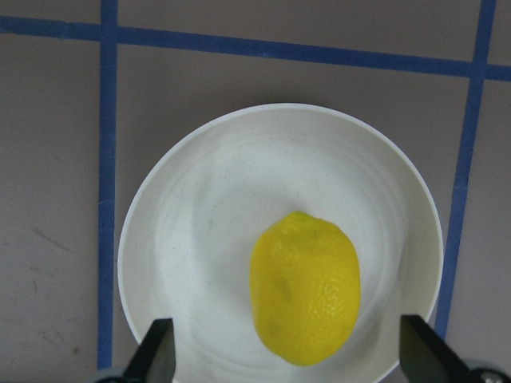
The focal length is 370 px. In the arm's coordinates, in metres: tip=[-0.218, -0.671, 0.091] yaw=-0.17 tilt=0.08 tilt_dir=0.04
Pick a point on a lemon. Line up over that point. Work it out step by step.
Lemon: at (304, 262)
Going straight down, the gripper lands at: (276, 299)
Offset right in the image: about 0.014 m
Offset up in the image: about 0.019 m
Image right, in the arm's axes = (cos(yaw), sin(yaw)) = (cos(-0.17), sin(-0.17)) = (0.986, -0.169)
Image up, in the arm's axes = (-sin(yaw), cos(yaw)) = (0.169, 0.986)
Move = offset right * image right + offset up * image up = 0.014 * (0.986, -0.169) + 0.019 * (0.169, 0.986) = (0.017, 0.016) m
New position = tip + move = (-0.218, -0.671) + (0.017, 0.016) = (-0.201, -0.655) m
Length of the move = sqrt(0.017^2 + 0.016^2) = 0.023 m
Already lined up (within 0.02 m)? 0.023 >= 0.02, so no
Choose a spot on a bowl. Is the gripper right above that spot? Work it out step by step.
Bowl: at (263, 163)
Going straight down, the gripper lands at: (276, 299)
Offset right in the image: about 0.000 m
Offset up in the image: about 0.068 m
Image right, in the arm's axes = (cos(yaw), sin(yaw)) = (cos(-0.17), sin(-0.17)) = (0.986, -0.169)
Image up, in the arm's axes = (-sin(yaw), cos(yaw)) = (0.169, 0.986)
Move = offset right * image right + offset up * image up = 0.000 * (0.986, -0.169) + 0.068 * (0.169, 0.986) = (0.011, 0.067) m
New position = tip + move = (-0.218, -0.671) + (0.011, 0.067) = (-0.207, -0.604) m
Length of the move = sqrt(0.011^2 + 0.067^2) = 0.068 m
Lined up (within 0.02 m)? 0.068 >= 0.02, so no
